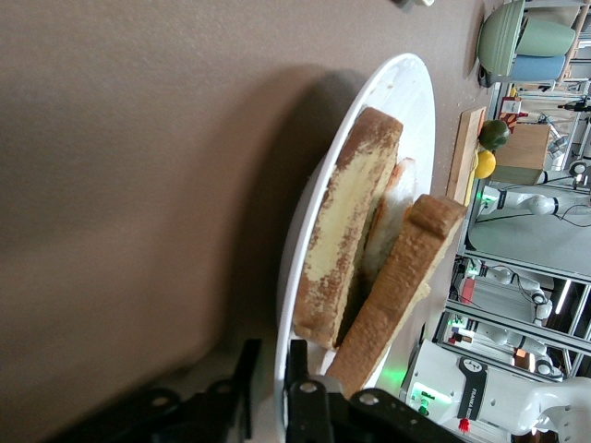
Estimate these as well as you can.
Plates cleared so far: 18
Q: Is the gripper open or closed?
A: The gripper is open, with a gap between its fingers.
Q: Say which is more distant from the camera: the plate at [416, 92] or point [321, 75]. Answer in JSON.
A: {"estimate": "plate at [416, 92]"}
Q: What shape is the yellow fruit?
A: roundish
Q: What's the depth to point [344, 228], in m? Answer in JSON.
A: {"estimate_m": 0.128}
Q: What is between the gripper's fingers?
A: the plate's rim
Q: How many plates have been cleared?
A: 18 plates
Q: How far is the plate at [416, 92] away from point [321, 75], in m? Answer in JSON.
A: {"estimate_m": 0.067}
